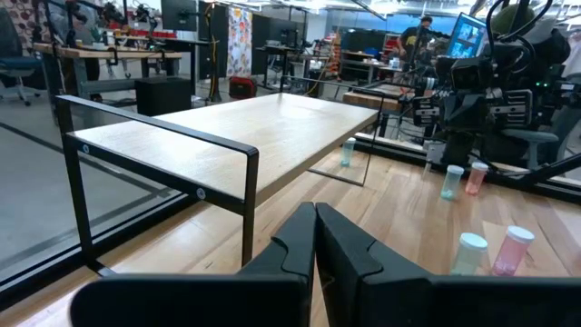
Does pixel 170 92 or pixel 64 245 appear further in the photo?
pixel 170 92

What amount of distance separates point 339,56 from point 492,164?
313.7 cm

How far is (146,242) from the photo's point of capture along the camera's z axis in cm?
34.7

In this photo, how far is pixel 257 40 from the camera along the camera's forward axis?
327.3 cm

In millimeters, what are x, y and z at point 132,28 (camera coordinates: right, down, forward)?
(-1636, -1400, 2965)

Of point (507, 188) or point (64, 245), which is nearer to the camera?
point (64, 245)

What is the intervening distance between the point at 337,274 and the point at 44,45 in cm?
311.8

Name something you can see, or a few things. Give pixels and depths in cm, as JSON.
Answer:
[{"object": "shelf", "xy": [235, 127], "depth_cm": 31.4}]

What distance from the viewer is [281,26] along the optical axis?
3240 mm

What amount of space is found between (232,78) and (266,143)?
10.299ft

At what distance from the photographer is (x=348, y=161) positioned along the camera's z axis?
0.65m

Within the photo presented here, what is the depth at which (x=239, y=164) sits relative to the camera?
226 millimetres

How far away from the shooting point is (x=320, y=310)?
0.944 ft

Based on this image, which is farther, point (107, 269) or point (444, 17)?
point (444, 17)

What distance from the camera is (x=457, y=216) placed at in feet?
1.58

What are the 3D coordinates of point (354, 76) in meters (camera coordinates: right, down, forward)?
(0.739, -1.070, 3.517)

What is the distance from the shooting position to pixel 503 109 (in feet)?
1.63

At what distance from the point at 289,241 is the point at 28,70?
4.19 meters
